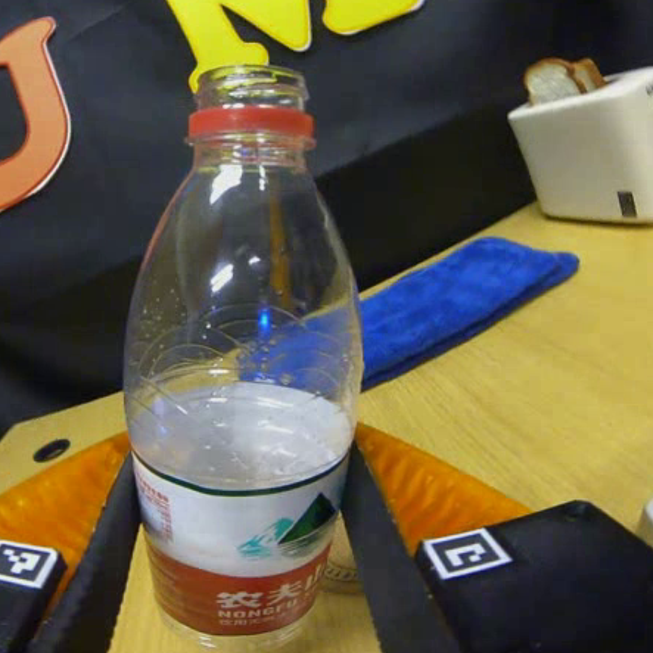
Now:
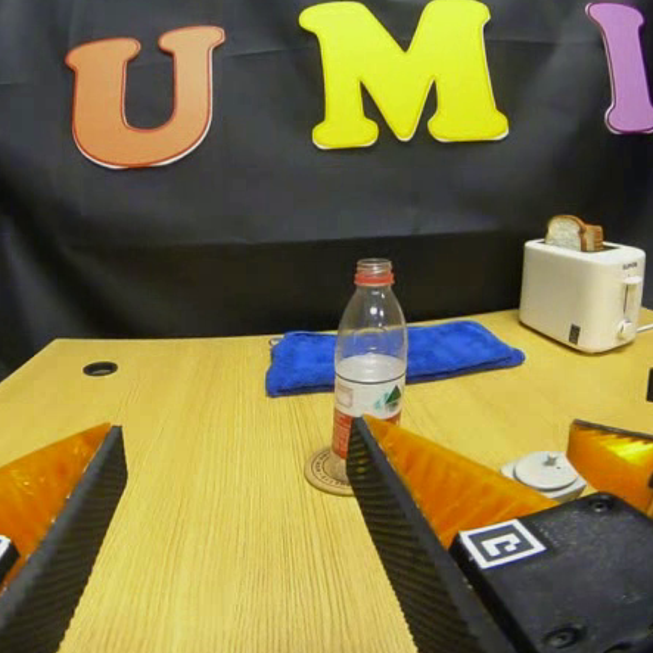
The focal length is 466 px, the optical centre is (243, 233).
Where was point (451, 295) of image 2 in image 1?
[446, 213]
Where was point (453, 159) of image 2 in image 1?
[371, 51]
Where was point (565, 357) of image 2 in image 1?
[628, 240]
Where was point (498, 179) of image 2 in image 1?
[439, 51]
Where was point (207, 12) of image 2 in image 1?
[29, 7]
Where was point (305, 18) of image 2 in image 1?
out of view
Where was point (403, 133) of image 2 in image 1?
[297, 42]
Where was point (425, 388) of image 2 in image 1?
[456, 357]
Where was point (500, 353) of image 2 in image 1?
[542, 266]
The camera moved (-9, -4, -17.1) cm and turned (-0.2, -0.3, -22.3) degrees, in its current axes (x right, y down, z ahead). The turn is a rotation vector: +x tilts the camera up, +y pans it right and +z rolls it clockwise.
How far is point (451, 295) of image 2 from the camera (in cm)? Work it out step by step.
Same point in image 1: (446, 213)
Lens distortion: too large to triangulate
Estimated depth ≈ 74.7 cm
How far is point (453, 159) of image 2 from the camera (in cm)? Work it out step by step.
Same point in image 1: (371, 51)
Lens distortion: too large to triangulate
Estimated depth ≈ 70.3 cm
